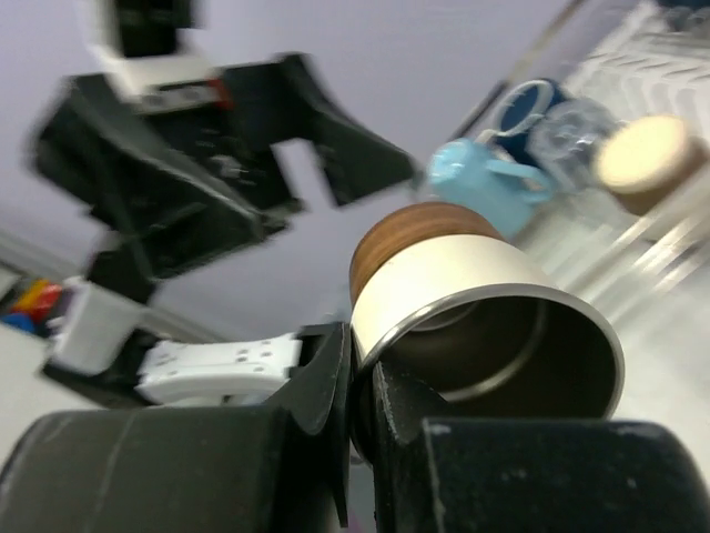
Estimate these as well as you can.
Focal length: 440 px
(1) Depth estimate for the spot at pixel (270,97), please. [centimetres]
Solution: Roughly 26.2 cm.
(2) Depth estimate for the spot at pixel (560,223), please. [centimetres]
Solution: Roughly 48.0 cm.
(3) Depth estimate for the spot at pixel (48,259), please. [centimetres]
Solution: Roughly 67.1 cm.
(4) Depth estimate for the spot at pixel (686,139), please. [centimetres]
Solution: Roughly 28.7 cm.
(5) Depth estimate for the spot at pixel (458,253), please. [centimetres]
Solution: Roughly 12.4 cm.
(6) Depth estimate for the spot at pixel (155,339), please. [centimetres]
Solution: Roughly 52.3 cm.
